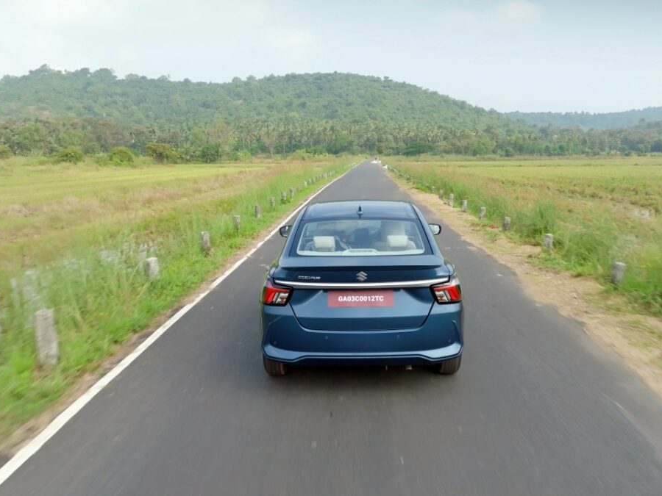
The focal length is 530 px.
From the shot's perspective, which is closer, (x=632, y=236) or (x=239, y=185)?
(x=632, y=236)

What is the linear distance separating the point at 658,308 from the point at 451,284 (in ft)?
13.9

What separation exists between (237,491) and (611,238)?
9.08 metres

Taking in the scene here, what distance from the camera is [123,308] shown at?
274 inches

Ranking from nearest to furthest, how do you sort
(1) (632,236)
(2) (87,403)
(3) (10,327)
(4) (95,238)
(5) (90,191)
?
(2) (87,403)
(3) (10,327)
(1) (632,236)
(4) (95,238)
(5) (90,191)

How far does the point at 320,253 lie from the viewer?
15.3 ft

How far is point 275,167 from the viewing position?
55431 mm

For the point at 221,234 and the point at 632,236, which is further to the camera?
the point at 221,234

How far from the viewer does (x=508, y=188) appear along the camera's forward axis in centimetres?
2507

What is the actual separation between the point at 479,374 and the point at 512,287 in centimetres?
400

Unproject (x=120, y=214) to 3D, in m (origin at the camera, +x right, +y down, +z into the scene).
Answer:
(-8.37, -1.32, 21.33)

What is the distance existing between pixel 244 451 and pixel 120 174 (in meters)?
55.0

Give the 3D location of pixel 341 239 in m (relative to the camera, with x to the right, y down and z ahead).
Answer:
(0.11, -0.08, 5.07)

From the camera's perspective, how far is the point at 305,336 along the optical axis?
4191mm

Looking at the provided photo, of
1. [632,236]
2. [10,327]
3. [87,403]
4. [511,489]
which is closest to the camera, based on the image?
[511,489]

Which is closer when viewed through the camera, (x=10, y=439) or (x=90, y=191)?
(x=10, y=439)

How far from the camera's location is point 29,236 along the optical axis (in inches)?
696

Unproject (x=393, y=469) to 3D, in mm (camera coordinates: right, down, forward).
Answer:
(389, 1386, 3266)

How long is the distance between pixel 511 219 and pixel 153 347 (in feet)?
38.6

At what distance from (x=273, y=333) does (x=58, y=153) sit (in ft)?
237

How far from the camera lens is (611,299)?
24.8 ft

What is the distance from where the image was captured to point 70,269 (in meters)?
7.88

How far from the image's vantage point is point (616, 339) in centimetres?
588
